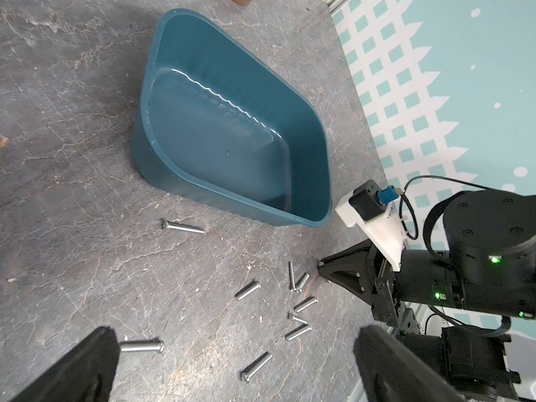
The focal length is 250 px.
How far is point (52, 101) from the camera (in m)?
0.200
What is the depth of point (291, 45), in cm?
48.3
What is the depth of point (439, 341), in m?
0.417
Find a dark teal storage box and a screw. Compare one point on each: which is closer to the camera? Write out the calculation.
Dark teal storage box: at (229, 134), depth ≈ 31.2 cm
Screw: at (254, 368), depth ≈ 25.4 cm
Comparison: 25.4 < 31.2
Answer: screw
